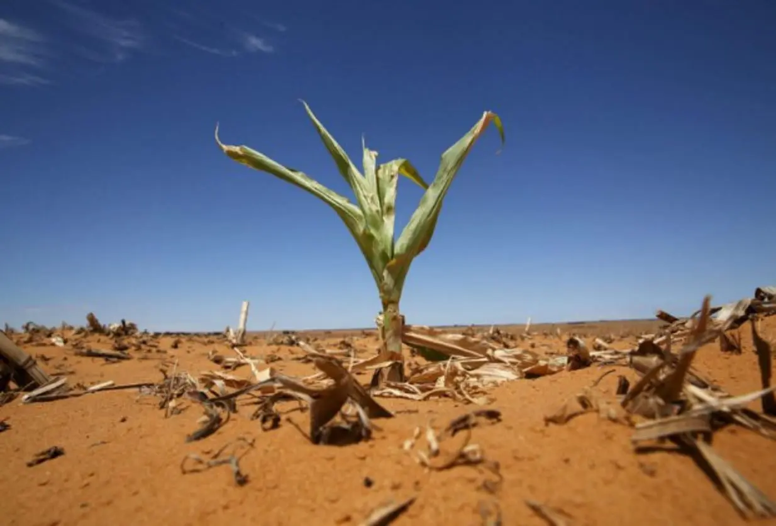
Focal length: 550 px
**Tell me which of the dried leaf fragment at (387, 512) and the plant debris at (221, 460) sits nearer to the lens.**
The dried leaf fragment.

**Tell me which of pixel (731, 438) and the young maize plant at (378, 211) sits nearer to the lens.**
Pixel (731, 438).

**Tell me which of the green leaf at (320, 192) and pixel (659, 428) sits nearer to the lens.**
Pixel (659, 428).

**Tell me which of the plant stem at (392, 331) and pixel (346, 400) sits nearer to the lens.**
Pixel (346, 400).

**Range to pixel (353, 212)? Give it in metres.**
0.63 metres.

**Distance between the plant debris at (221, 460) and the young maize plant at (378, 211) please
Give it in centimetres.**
34 centimetres.

